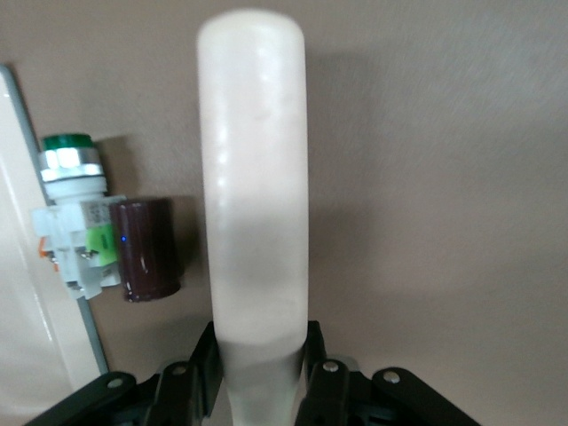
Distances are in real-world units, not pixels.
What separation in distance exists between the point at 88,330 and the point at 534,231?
9.73 inches

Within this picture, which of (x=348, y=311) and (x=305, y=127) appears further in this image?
(x=348, y=311)

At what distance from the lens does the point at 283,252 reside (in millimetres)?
124

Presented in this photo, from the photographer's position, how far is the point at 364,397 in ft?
0.353

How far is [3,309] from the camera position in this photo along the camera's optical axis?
21.4cm

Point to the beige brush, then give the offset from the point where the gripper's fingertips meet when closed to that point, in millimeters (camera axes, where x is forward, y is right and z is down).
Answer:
[252, 177], offset (-48, -1, -72)

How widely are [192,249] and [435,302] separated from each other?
0.128 meters

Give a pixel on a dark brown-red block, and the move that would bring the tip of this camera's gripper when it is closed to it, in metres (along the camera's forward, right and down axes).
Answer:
(146, 248), offset (-0.002, -0.055, -0.043)

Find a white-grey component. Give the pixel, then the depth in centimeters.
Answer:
[76,222], 15.7 centimeters

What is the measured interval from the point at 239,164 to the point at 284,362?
0.257 feet

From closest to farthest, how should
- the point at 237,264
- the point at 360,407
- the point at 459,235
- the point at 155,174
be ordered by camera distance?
the point at 360,407
the point at 237,264
the point at 459,235
the point at 155,174

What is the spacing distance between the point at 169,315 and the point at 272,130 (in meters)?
0.134

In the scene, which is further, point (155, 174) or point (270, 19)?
point (155, 174)

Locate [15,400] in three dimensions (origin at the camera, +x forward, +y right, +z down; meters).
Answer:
(0.226, -0.179, 0.123)

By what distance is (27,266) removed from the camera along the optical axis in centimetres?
20.3

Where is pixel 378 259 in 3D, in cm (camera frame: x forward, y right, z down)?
(17.0, 4.6, 2.2)

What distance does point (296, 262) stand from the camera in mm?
129

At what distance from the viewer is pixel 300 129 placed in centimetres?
12.2

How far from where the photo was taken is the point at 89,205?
16.1 cm

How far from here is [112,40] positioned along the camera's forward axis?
0.179m
